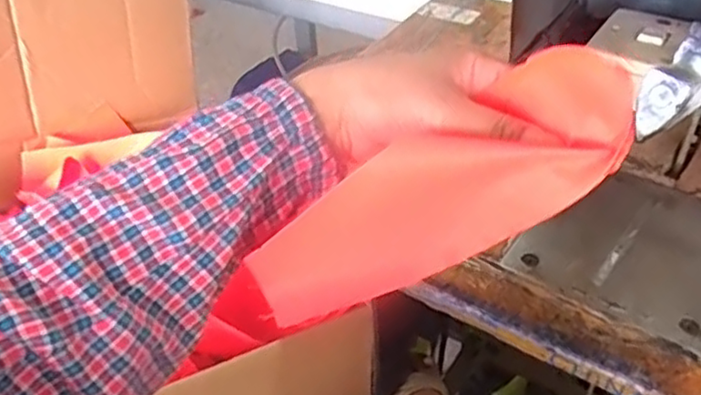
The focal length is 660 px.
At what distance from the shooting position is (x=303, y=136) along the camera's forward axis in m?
0.338

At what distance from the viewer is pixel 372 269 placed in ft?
1.099

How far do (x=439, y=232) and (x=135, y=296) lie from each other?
14.9cm

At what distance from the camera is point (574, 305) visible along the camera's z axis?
1.294 feet

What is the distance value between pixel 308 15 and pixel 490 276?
0.590 meters

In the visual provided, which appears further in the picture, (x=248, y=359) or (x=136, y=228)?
(x=248, y=359)

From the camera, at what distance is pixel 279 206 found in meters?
0.349

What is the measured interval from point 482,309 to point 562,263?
0.064 m

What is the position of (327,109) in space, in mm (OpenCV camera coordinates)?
(-12, -46, 342)

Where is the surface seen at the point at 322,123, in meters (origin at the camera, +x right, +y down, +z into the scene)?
(-0.014, -0.039, 0.342)

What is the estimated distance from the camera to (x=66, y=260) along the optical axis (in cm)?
28.6

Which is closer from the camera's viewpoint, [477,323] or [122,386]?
[122,386]

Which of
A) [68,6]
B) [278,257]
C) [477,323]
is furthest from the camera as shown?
[68,6]

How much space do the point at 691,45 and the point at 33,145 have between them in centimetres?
60.7

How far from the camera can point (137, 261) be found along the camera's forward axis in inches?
11.96

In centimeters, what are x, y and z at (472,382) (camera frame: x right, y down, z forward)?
(21.3, 32.5, 115.3)

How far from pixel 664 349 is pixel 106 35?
0.605m

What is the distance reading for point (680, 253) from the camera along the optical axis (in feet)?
1.365

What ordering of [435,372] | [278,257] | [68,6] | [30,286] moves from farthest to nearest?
[435,372] → [68,6] → [278,257] → [30,286]

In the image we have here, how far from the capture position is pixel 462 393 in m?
1.154

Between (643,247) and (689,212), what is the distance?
2.07 inches

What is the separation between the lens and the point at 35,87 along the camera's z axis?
685mm
